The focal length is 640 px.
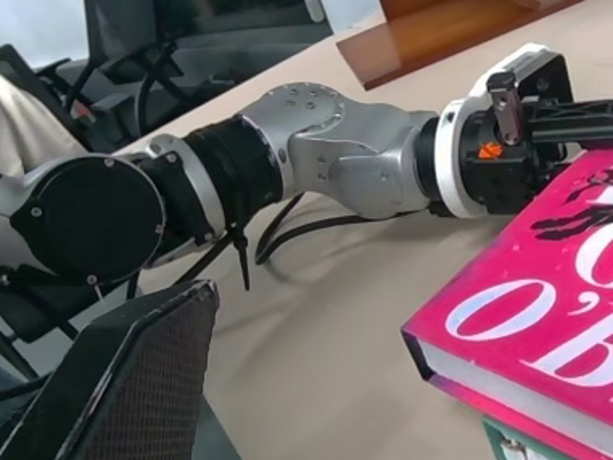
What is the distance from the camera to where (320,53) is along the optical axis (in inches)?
29.89

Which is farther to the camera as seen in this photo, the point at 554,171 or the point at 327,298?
the point at 327,298

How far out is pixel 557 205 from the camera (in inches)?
9.45

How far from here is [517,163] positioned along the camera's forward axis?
0.281 m

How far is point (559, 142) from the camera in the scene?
276 mm

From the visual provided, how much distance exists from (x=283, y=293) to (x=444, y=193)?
0.391 feet

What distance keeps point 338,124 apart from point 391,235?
0.243 ft

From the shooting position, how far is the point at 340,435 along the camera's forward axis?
0.275 metres

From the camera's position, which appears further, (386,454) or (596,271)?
(386,454)

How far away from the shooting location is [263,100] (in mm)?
385

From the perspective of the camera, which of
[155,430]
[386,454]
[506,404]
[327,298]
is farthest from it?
[327,298]

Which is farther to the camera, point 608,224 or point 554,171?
point 554,171

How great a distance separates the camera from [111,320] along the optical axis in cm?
8.1

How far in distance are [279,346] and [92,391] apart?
0.279m

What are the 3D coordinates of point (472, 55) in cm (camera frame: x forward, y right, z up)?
(58.3, 15.5, 16.3)

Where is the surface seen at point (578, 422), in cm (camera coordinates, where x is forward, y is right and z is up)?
(16.6, 7.4, -5.3)

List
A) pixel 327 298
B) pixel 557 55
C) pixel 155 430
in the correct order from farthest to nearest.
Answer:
pixel 327 298 → pixel 557 55 → pixel 155 430

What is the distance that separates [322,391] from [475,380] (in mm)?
116

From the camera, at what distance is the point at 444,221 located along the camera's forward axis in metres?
0.371

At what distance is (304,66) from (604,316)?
0.608 metres

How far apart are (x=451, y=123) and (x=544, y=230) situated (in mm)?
97

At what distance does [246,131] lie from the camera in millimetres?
366

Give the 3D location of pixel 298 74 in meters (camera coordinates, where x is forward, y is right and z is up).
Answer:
(0.729, -0.008, 0.176)
